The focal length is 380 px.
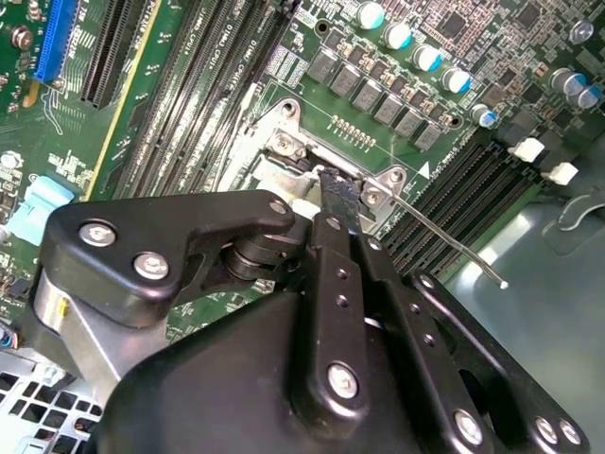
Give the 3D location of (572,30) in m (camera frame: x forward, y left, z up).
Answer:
(0.137, -0.100, 0.072)

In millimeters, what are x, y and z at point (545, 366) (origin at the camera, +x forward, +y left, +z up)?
(139, -92, -53)

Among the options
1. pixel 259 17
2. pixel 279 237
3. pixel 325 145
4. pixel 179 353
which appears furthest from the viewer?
pixel 325 145

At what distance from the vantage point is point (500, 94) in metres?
0.147

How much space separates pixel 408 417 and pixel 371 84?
11.4 centimetres

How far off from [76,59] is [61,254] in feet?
0.374

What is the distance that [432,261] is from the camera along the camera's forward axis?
19.1 cm

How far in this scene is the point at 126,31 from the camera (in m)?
0.130

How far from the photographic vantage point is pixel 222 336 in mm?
68

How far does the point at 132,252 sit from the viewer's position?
0.070 metres

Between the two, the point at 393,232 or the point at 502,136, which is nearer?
the point at 502,136

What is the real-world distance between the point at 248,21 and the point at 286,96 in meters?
0.030

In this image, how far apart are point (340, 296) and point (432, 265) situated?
0.403 feet

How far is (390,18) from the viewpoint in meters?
0.134

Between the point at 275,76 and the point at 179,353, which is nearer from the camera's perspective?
the point at 179,353

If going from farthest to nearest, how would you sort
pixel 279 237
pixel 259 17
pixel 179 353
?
1. pixel 259 17
2. pixel 279 237
3. pixel 179 353

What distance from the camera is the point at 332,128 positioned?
0.512ft

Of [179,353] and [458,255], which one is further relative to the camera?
[458,255]

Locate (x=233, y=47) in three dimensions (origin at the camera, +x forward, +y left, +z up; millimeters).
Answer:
(139, 25, 66)

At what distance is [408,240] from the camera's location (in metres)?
0.184

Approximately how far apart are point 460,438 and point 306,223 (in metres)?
0.077

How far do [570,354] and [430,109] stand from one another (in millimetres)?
105

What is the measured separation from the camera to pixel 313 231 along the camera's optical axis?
0.113 m
